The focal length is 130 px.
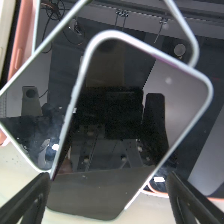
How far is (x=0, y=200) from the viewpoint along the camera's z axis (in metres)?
0.117

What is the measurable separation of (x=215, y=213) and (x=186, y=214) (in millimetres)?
23

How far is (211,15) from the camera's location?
79 mm

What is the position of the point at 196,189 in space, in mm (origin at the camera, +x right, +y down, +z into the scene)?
(51, 44, 80)

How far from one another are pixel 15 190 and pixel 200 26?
0.207 metres

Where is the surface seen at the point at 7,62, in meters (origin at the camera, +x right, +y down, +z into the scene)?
(-0.088, -0.039, 0.100)

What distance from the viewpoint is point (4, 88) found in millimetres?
97

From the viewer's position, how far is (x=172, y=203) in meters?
0.089

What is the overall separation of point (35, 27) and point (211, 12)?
11.8 cm

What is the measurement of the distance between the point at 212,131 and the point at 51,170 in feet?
0.441

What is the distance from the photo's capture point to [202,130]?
10.3cm

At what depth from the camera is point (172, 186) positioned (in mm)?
91

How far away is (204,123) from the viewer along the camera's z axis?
0.101 metres

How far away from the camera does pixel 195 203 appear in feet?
0.236

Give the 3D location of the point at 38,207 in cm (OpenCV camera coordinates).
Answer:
(-5.0, 6.1, 8.4)

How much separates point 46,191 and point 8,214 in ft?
0.114

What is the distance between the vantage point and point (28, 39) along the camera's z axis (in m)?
0.102
